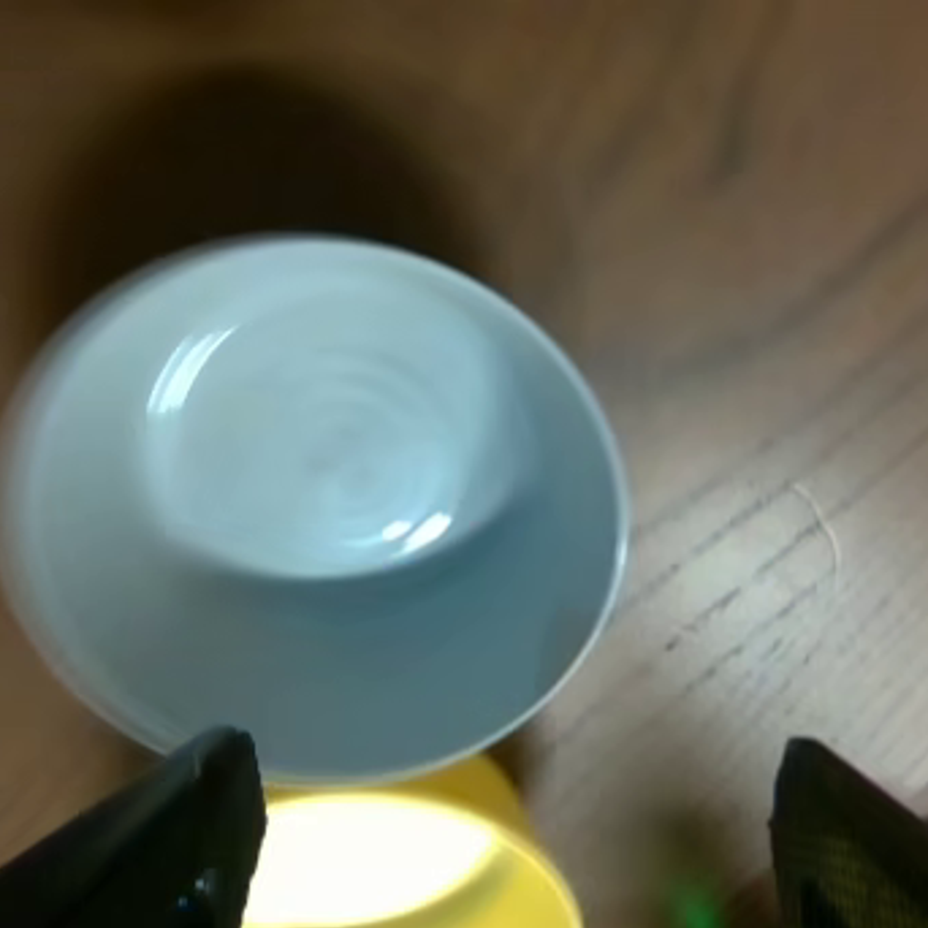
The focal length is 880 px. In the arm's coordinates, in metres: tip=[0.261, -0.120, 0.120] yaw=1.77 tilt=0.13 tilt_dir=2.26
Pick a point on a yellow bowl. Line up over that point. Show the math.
Yellow bowl: pixel (408, 880)
Spot straight below the gripper: (445, 435)
Error right in the image ≈ -0.015 m
Error up in the image ≈ -0.149 m
Image right, in the arm's axes = (cos(yaw), sin(yaw)) = (cos(1.77), sin(1.77)) = (-0.198, 0.980)
Image up, in the arm's axes = (-sin(yaw), cos(yaw)) = (-0.980, -0.198)
Move = error right × image right + error up × image up = -0.015 × (-0.198, 0.980) + (-0.149) × (-0.980, -0.198) = (0.149, 0.015) m
Goal = tip + move = (0.261, -0.120) + (0.149, 0.015) = (0.410, -0.105) m
Length of the move = √(0.149² + 0.015²) = 0.150 m
Lined up before the move (within 0.02 m)? 0.150 ≥ 0.02, so no
